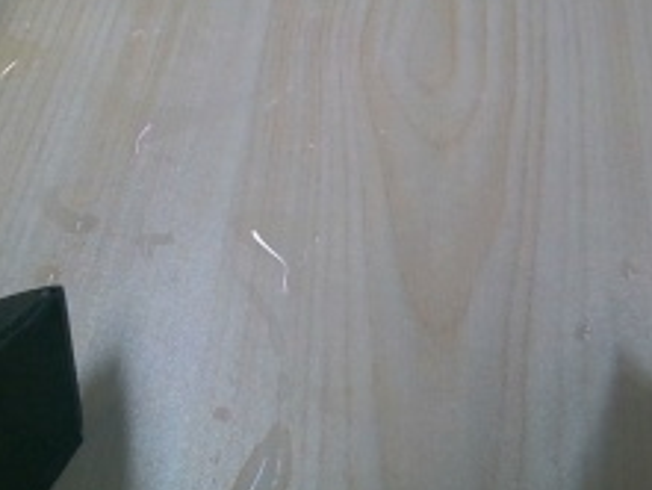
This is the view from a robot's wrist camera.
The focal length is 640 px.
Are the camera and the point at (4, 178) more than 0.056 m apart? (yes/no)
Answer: Yes.
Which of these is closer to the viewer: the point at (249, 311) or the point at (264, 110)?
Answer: The point at (249, 311).
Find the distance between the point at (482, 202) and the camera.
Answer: About 0.118 m.
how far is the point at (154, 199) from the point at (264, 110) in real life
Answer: About 0.028 m.
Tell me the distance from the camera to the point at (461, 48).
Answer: About 0.137 m.
